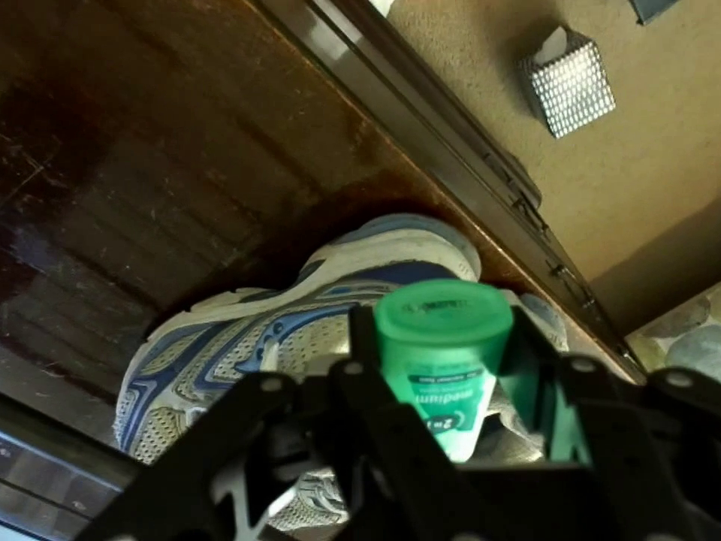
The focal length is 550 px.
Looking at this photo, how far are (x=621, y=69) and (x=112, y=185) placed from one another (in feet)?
3.549

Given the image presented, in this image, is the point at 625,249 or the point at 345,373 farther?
the point at 625,249

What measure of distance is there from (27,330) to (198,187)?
172 mm

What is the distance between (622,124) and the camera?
1169 millimetres

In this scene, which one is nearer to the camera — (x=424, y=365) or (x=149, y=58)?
(x=424, y=365)

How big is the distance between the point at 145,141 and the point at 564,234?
3.807 ft

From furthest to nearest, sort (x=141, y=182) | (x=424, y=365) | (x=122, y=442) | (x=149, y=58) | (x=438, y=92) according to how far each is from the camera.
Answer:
(x=438, y=92) → (x=122, y=442) → (x=141, y=182) → (x=149, y=58) → (x=424, y=365)

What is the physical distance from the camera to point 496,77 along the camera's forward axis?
1073 millimetres

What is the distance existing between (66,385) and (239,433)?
36.7cm

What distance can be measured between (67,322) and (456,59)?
2.914ft

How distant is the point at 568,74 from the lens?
1.024 meters

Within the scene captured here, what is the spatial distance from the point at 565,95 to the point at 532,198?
19.6 cm

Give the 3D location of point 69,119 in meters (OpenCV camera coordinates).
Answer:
(-0.158, -0.082, 0.295)

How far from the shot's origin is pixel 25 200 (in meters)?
0.320

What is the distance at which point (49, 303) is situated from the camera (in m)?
0.362

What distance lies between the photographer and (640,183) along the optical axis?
4.111ft

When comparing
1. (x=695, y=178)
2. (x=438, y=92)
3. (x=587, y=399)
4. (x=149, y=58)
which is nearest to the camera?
(x=587, y=399)

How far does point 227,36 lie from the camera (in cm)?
27.6

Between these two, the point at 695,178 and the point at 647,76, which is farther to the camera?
the point at 695,178

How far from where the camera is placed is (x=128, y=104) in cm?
29.2

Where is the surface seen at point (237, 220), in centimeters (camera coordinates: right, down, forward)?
(-7.5, -3.1, 33.4)

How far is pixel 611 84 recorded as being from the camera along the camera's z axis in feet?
3.654

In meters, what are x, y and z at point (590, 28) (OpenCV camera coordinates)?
(0.431, -0.455, 1.057)
